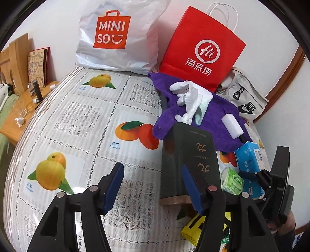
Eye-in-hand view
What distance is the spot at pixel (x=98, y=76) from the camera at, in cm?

Approximately 27.0 cm.

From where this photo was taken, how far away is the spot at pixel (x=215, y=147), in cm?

24.6 cm, roughly.

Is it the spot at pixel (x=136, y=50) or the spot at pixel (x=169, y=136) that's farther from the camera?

The spot at pixel (x=136, y=50) lies farther out.

